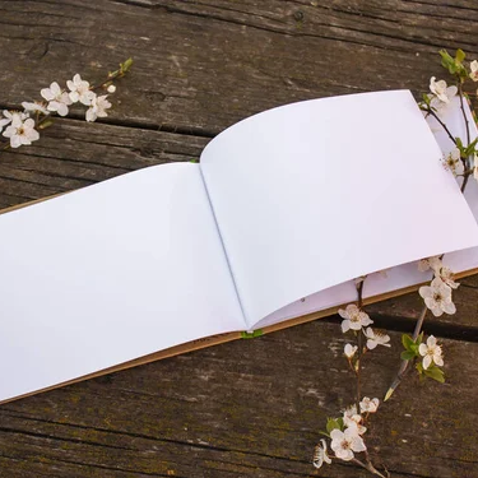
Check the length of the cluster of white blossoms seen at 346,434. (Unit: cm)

6.1

